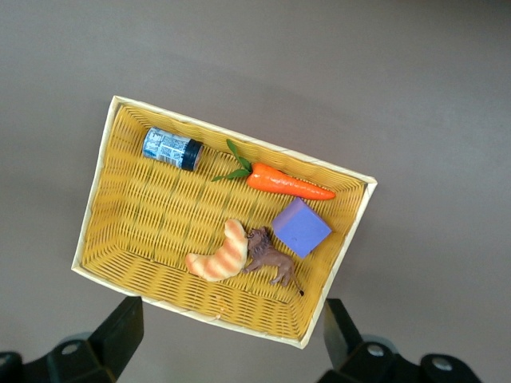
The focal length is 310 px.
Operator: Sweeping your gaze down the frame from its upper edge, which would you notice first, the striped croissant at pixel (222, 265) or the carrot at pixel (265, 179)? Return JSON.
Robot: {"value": "the carrot"}
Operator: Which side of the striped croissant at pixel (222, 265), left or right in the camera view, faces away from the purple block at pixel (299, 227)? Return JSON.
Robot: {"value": "left"}
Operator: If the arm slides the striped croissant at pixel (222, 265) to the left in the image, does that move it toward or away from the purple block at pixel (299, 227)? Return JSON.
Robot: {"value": "away from"}
